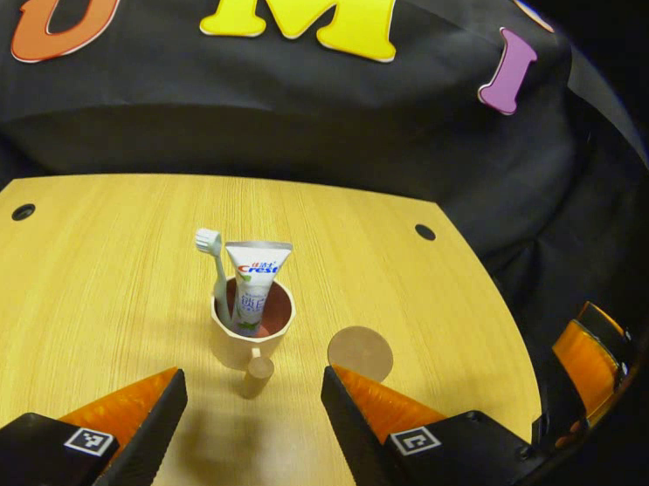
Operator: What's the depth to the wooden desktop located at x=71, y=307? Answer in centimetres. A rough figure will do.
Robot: 23 centimetres.
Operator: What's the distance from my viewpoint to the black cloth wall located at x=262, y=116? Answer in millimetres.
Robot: 448 millimetres.
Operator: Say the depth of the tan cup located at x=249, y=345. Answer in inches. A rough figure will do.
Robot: 8 inches.
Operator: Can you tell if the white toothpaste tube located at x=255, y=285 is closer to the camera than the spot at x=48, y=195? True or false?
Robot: True.
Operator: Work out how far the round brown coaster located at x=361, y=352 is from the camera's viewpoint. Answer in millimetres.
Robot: 325 millimetres.
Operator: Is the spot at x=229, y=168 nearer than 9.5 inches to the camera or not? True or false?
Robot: False.
